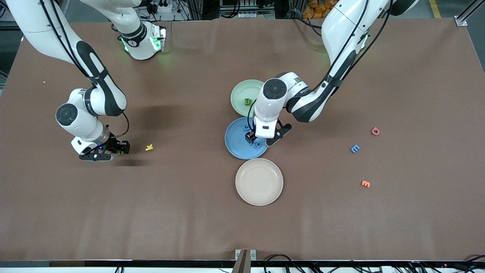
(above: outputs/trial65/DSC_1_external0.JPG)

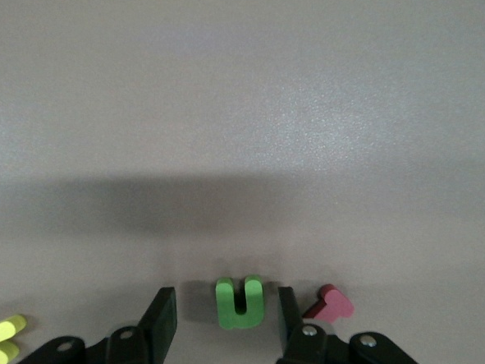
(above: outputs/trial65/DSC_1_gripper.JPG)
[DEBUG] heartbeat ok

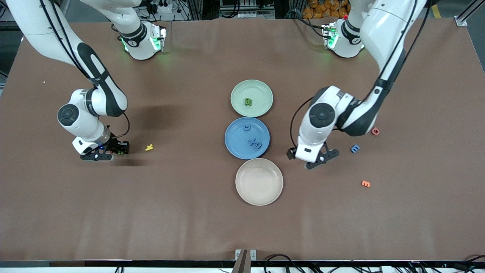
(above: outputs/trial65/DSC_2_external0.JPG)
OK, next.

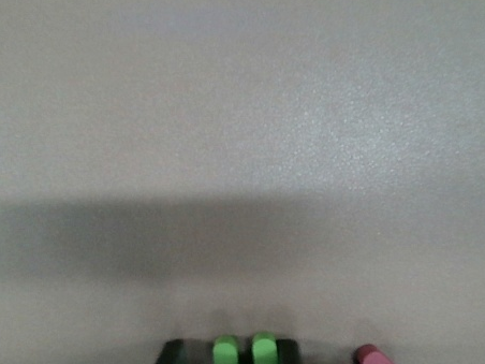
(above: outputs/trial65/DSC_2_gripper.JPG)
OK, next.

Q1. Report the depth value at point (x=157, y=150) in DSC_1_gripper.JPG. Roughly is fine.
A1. 16 cm or so.

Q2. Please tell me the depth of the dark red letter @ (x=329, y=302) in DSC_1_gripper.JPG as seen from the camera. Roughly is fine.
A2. The camera is 15 cm from the dark red letter @ (x=329, y=302) in DSC_1_gripper.JPG.

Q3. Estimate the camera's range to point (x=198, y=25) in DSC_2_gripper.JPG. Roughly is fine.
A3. It's roughly 15 cm from the lens.

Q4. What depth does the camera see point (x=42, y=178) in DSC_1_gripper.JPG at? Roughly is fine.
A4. It's about 16 cm away.

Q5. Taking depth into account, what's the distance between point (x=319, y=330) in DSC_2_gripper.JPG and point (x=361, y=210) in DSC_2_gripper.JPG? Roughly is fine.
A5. Somewhere around 5 cm.

